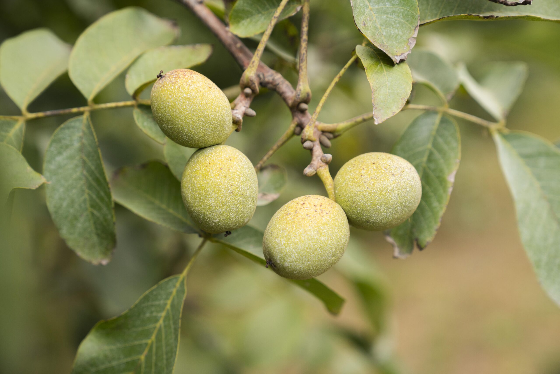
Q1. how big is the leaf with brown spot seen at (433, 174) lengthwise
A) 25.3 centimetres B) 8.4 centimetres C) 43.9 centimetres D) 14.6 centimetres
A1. B

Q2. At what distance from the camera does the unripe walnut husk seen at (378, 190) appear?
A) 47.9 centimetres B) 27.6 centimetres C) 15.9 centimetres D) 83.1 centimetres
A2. B

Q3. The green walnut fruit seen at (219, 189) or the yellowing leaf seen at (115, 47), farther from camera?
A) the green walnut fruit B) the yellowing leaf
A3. B

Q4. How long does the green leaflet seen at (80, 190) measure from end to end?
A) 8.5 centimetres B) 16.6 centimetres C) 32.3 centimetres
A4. A

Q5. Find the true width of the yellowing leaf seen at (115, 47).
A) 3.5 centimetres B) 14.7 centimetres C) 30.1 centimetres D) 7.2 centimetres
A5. A

